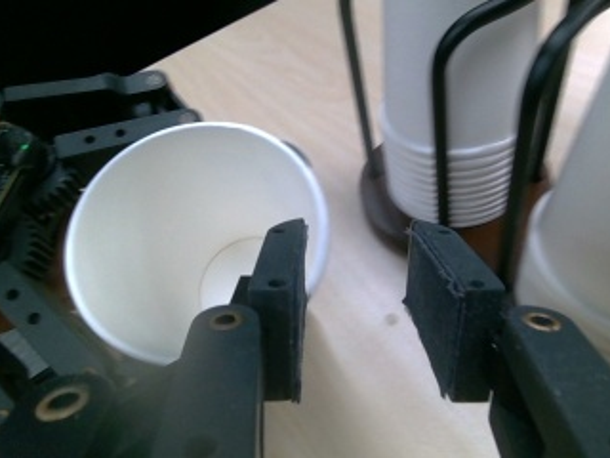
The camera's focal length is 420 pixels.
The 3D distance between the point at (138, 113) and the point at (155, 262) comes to 5.9 centimetres.
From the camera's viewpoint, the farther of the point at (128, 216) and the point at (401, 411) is the point at (401, 411).
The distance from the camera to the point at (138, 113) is 15.6 centimetres.
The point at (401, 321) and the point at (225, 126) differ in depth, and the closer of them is the point at (225, 126).
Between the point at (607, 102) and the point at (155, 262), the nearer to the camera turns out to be the point at (607, 102).
